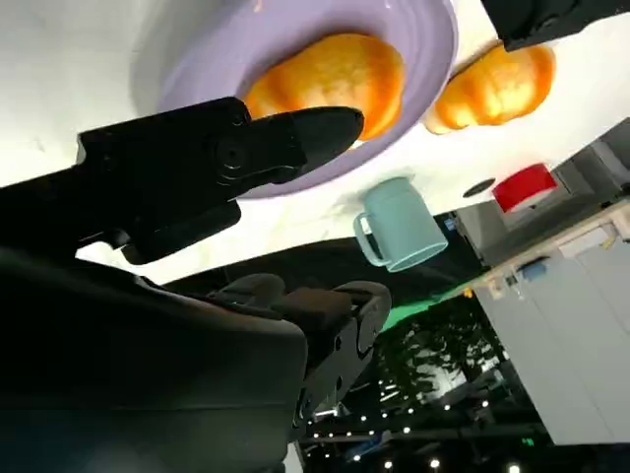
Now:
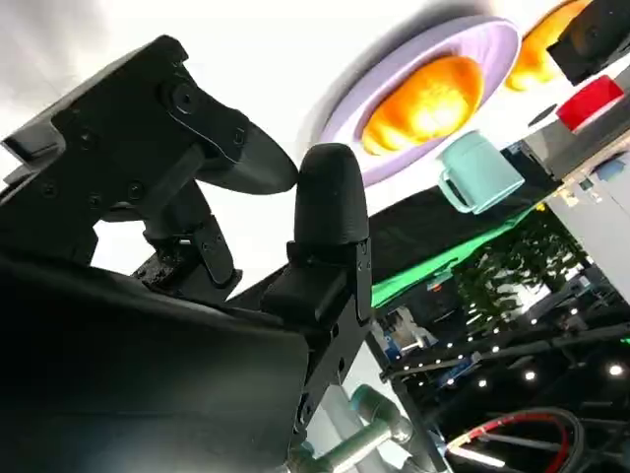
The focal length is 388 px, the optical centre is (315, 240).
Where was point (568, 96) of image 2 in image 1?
[506, 175]
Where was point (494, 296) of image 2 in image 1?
[413, 374]
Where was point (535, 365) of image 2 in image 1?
[441, 453]
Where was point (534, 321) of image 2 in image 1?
[447, 407]
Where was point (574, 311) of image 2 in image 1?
[485, 404]
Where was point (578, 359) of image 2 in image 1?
[482, 453]
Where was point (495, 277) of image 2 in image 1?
[417, 356]
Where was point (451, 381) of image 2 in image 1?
[357, 458]
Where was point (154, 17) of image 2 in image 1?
out of view
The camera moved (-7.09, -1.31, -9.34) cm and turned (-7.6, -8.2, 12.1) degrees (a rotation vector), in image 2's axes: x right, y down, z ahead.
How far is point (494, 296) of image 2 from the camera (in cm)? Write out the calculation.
Match in image 1: (413, 374)
Lens distortion: small
Without the rotation = (413, 374) rotated by (7.6, 8.2, -12.1) degrees = (492, 295)
Shift in x = 492 - 494 = -2 px, too small to triangulate
Depth ~ 407.4 cm
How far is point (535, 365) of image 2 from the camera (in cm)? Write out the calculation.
Match in image 1: (441, 453)
Lens distortion: small
Without the rotation = (441, 453) rotated by (7.6, 8.2, -12.1) degrees = (534, 365)
Shift in x = 534 - 535 = -1 px, too small to triangulate
Depth ~ 454.2 cm
